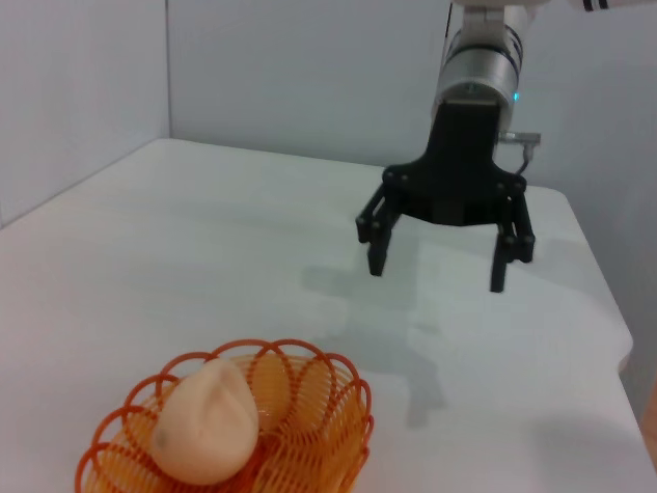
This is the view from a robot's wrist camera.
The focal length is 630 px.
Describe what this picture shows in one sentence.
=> A robot arm with a black two-finger gripper hangs over a white table, with a pale, rounded object in an orange woven basket in the foreground.
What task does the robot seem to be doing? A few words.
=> Possibly pick and place with a basket
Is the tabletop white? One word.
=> Yes
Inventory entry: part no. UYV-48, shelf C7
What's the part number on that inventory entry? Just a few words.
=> UYV-48
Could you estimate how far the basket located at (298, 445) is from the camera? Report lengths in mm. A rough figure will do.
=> 362
